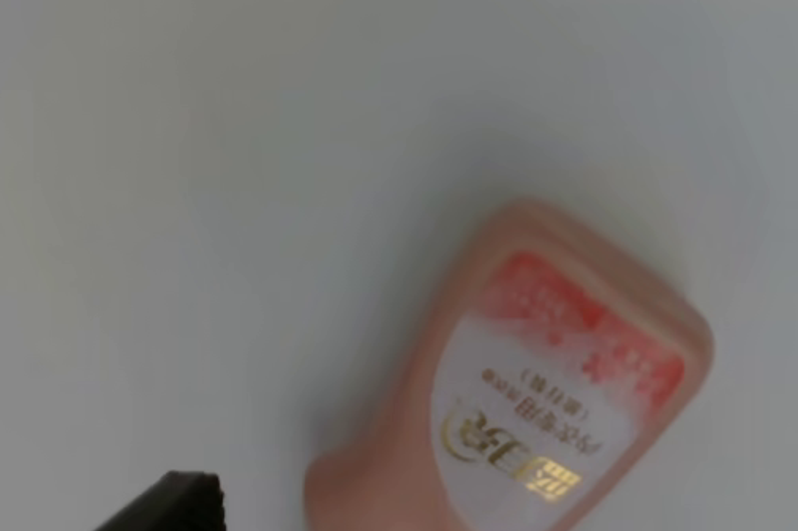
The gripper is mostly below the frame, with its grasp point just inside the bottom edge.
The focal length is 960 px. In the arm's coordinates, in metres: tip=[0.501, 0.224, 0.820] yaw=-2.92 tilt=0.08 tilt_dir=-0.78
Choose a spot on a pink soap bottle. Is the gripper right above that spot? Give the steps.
Pink soap bottle: at (557, 357)
Going straight down, the gripper lands at: (520, 333)
Gap right in the image ≈ 0.006 m
Gap up in the image ≈ -0.004 m
Image right, in the arm's axes = (cos(yaw), sin(yaw)) = (cos(-2.92), sin(-2.92)) = (-0.976, -0.220)
Image up, in the arm's axes = (-sin(yaw), cos(yaw)) = (0.220, -0.976)
Move = gap right * image right + gap up * image up = 0.006 * (-0.976, -0.220) + (-0.004) * (0.220, -0.976) = (-0.007, 0.003) m
New position = tip + move = (0.501, 0.224) + (-0.007, 0.003) = (0.494, 0.227) m
Length of the move = sqrt((-0.007)^2 + 0.003^2) = 0.008 m
Lined up (within 0.02 m)? 0.008 < 0.02, so yes
